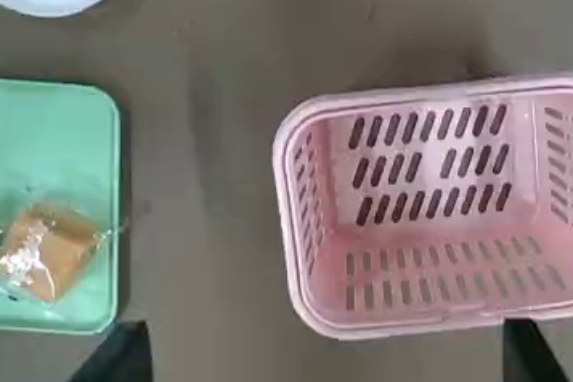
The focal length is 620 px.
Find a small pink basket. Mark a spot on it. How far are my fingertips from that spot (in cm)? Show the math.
Where the fingertips would meet: pixel (332, 325), depth: about 15.6 cm
Small pink basket: pixel (445, 207), depth: about 65.2 cm
Ahead = object depth - fingertip depth = 65.2 - 15.6 = 49.6 cm
Right of the fingertips: about 9.1 cm
Down from the fingertips: about 5.1 cm
Total distance = sqrt(ahead^2 + right^2 + down^2) = sqrt(49.6^2 + 9.1^2 + 5.1^2) = 50.7 cm
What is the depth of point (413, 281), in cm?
57.0
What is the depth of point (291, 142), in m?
0.488
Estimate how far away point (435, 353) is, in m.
0.674
